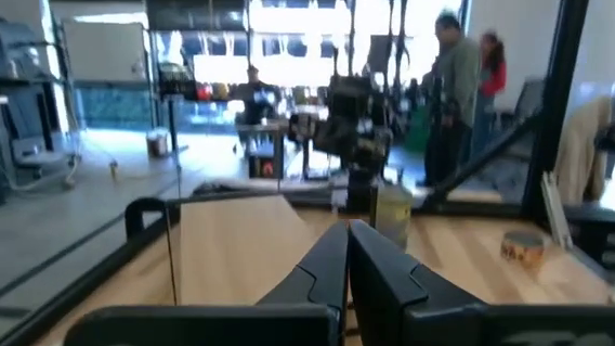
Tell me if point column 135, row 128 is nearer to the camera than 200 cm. No.
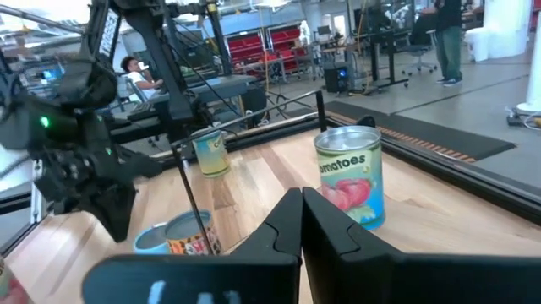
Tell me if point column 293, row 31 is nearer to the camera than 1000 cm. Yes.
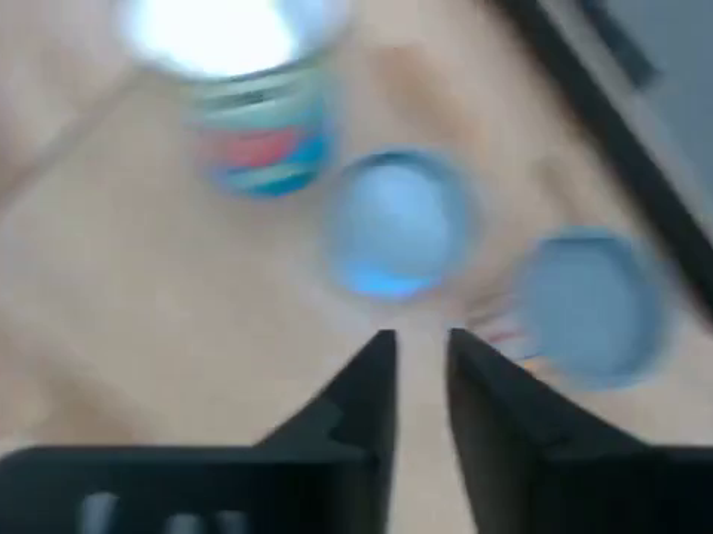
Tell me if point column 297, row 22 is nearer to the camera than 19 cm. Yes.
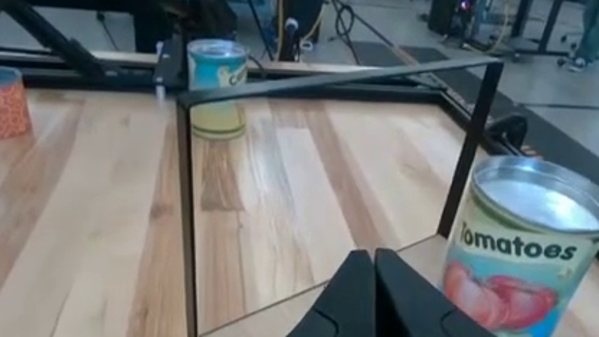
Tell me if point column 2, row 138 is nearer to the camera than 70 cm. Yes.
